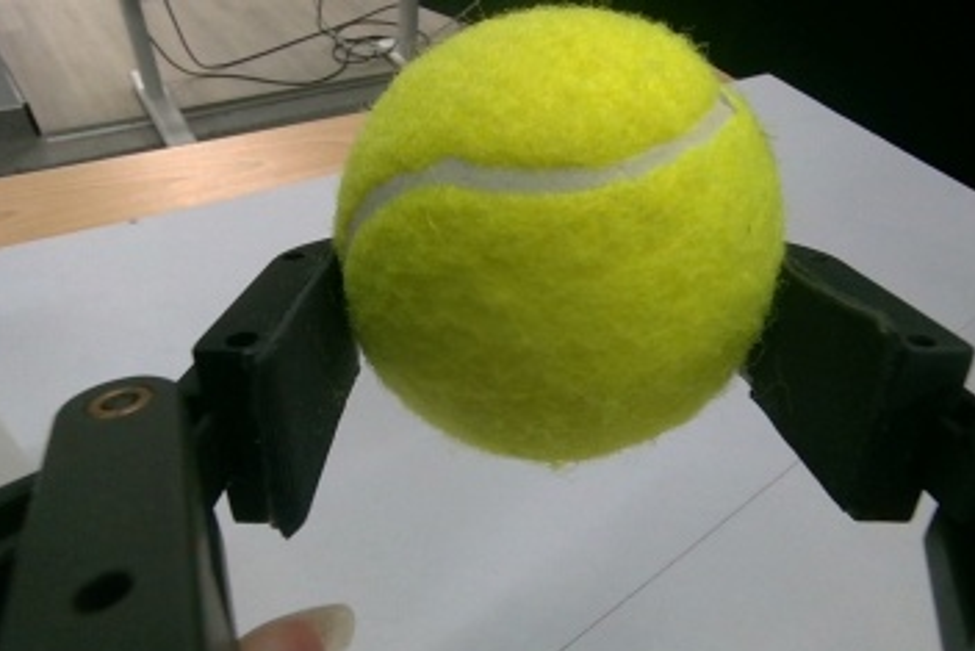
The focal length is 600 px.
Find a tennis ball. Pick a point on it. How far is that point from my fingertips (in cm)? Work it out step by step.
Where the fingertips would meet: pixel (535, 306), depth ≈ 10.8 cm
Tennis ball: pixel (560, 217), depth ≈ 5.9 cm
Forward = object depth - fingertip depth = 5.9 - 10.8 = -4.9 cm
Right of the fingertips ≈ 0.0 cm
Down from the fingertips ≈ -0.7 cm
Distance = √(forward² + right² + down²) = √((-4.9)² + 0.0² + (-0.7)²) = 4.9 cm
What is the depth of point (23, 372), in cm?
25.4
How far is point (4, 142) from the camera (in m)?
1.420
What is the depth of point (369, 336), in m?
0.075
